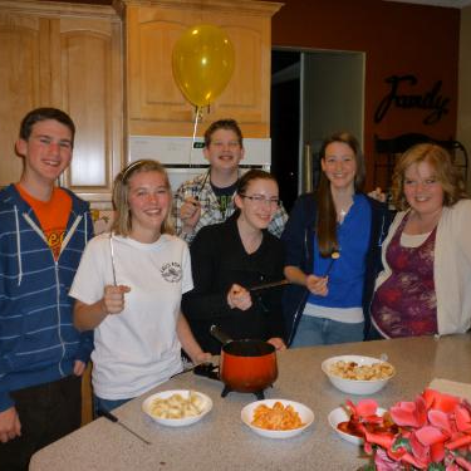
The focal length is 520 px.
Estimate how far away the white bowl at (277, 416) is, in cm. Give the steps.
Endpoints: (240, 418), (314, 418)
Real size ~ 15.9 cm
Size in pixels = 314 - 240 = 74 px
Depth = focal length * real size / size in pixels = 520 * 15.9 / 74 = 111.7 cm
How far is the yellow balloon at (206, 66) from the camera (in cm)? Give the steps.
Endpoints: (202, 24), (202, 107)
Real size ~ 36.3 cm
Size in pixels = 107 - 24 = 83 px
Depth = focal length * real size / size in pixels = 520 * 36.3 / 83 = 227.4 cm
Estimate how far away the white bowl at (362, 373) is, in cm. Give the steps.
Endpoints: (321, 366), (394, 374)
Real size ~ 18.1 cm
Size in pixels = sqrt((394 - 321)**2 + (374 - 366)**2) = 73 px
Depth = focal length * real size / size in pixels = 520 * 18.1 / 73 = 128.9 cm
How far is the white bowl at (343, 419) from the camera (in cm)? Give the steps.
Endpoints: (329, 412), (384, 412)
Real size ~ 12.0 cm
Size in pixels = 384 - 329 = 55 px
Depth = focal length * real size / size in pixels = 520 * 12.0 / 55 = 113.5 cm
